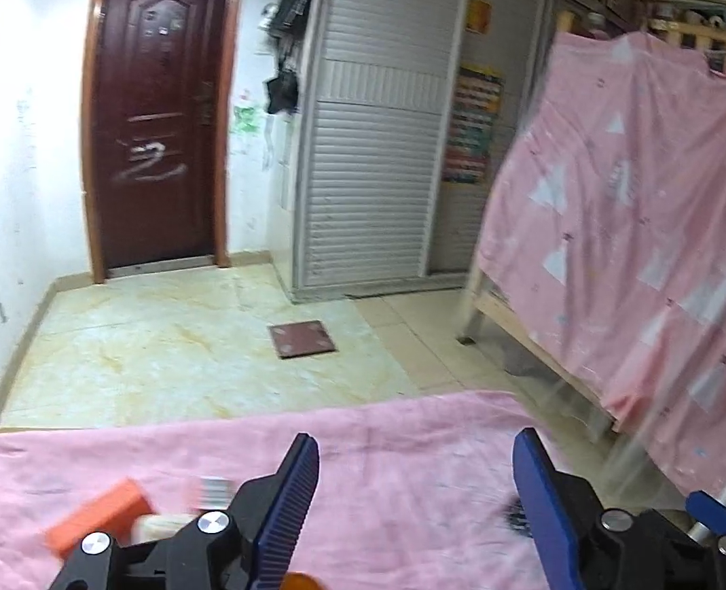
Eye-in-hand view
Point (642, 325) is it farther from camera than point (398, 30)?
(1) No
(2) Yes
Answer:
(1)
I need to know which is nearer the camera, point (212, 358) or point (311, 235).
(1) point (212, 358)
(2) point (311, 235)
Answer:
(1)
How far off is point (398, 30) from point (682, 334)?
(1) 3.56 m
(2) 0.90 m
(3) 1.79 m
Answer:
(3)
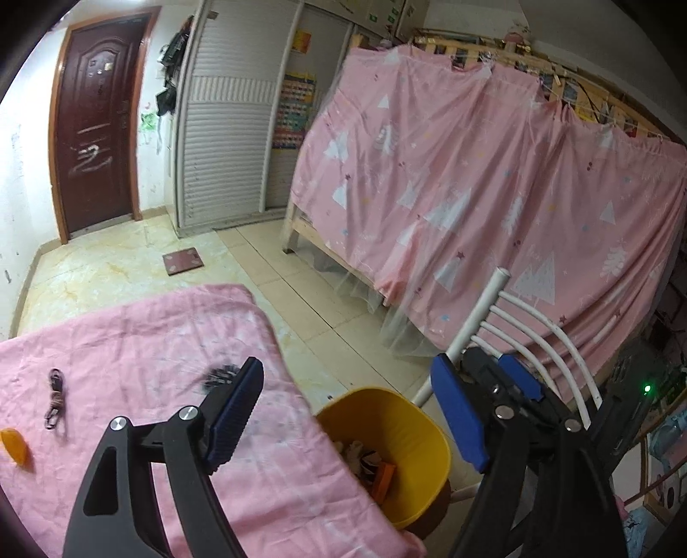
Point (478, 229) is it farther from camera than point (268, 215)?
(1) Yes
(2) No
Answer:
(2)
I need to know which is nearer the camera, point (268, 471) or point (246, 149).
(1) point (246, 149)
(2) point (268, 471)
Answer:
(2)
How far off is point (478, 229) from point (204, 424)?
(1) 0.68 m
(2) 1.13 m
Answer:
(2)
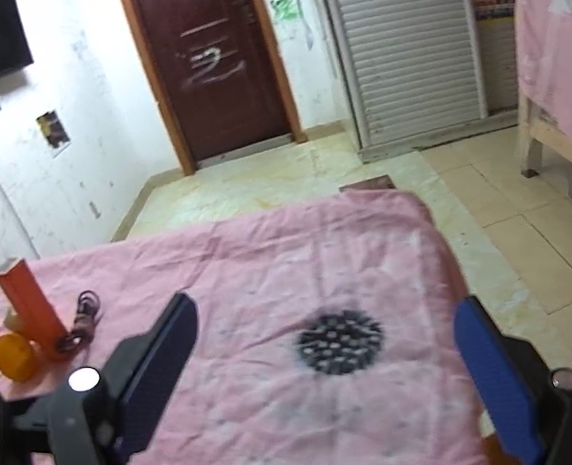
Point (311, 196) is it farther from camera than point (491, 369)?
(1) Yes
(2) No
Answer:
(1)
I need to know which is nearer the camera, point (328, 11) or point (417, 127).
(1) point (417, 127)
(2) point (328, 11)
Answer:
(2)
How far off is point (491, 369) from point (417, 127)?
(1) 4.26 m
(2) 2.15 m
Answer:
(2)
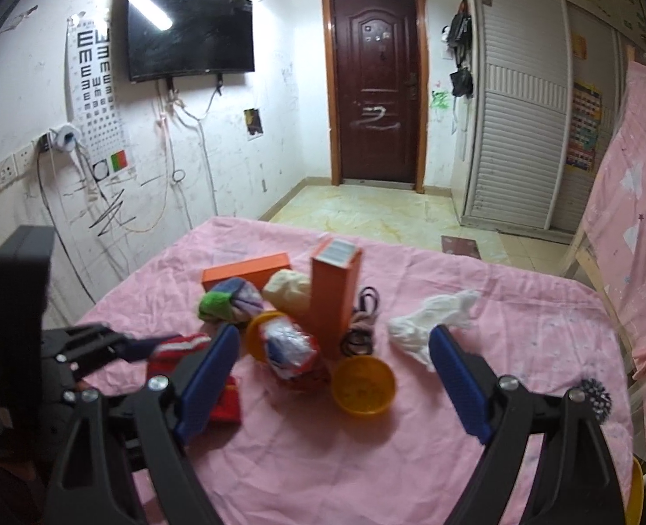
Point (381, 362) is it farther from camera than point (305, 134)?
(1) No
(2) Yes
Answer:
(1)
I need to know which is nearer the camera, point (303, 189) or point (356, 489).
(1) point (356, 489)
(2) point (303, 189)
Answer:
(1)
How far off is point (381, 362) from point (356, 489)?
(1) 0.24 m
(2) 0.15 m
(3) 0.09 m
(4) 0.41 m
Answer:
(3)
